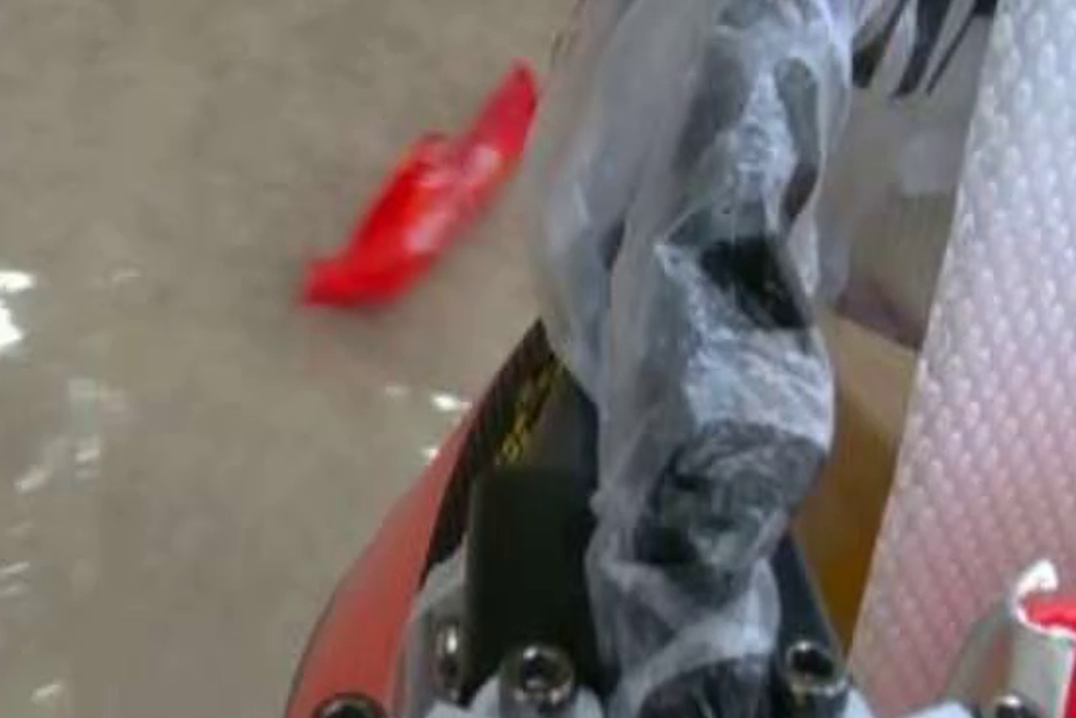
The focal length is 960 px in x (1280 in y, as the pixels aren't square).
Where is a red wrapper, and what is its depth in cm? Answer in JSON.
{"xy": [428, 193], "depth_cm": 58.4}
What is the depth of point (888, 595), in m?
0.131
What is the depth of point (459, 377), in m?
0.596
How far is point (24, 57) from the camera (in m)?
0.559
